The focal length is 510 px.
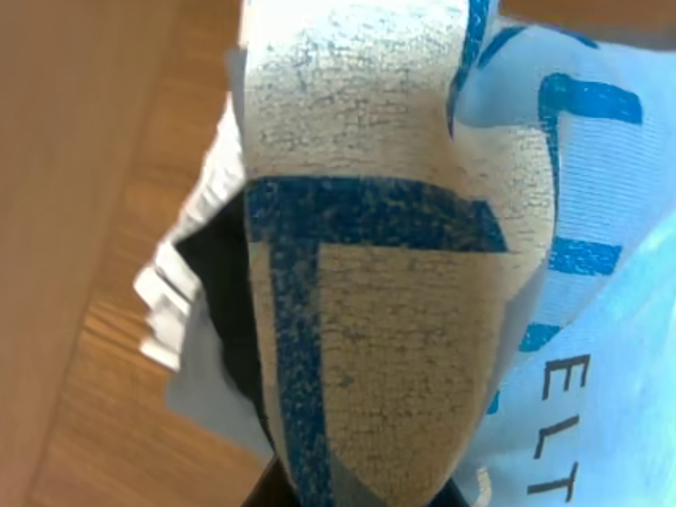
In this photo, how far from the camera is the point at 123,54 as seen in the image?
37.1 cm

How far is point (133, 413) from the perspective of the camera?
1.268 feet

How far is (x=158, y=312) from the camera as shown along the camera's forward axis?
0.343m

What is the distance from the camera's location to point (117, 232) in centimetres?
40.5

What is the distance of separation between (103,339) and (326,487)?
386 mm

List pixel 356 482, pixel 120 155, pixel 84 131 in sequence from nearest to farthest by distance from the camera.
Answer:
pixel 356 482 → pixel 84 131 → pixel 120 155

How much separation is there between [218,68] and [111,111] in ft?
0.273

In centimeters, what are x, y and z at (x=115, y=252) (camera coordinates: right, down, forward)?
(-17.2, -0.1, 40.4)

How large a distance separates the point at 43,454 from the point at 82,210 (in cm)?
19.9

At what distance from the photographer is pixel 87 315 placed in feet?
1.341

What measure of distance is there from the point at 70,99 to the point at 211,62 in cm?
10.3

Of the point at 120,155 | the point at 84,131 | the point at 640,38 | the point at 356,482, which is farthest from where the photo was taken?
the point at 120,155

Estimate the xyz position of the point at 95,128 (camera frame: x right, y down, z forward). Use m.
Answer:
(-0.172, -0.089, 0.369)

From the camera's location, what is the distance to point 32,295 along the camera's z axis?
0.363 m

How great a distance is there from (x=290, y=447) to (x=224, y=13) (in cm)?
39.6

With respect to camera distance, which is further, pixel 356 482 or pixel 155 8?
pixel 155 8

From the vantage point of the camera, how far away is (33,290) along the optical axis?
364mm

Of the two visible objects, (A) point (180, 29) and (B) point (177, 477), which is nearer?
(B) point (177, 477)

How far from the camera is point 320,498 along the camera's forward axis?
0.061m

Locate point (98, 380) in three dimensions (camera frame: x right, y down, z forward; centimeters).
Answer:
(-18.3, 9.7, 40.0)

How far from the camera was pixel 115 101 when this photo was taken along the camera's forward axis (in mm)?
377

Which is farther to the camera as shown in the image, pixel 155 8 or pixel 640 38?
pixel 155 8

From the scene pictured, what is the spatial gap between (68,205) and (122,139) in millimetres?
63
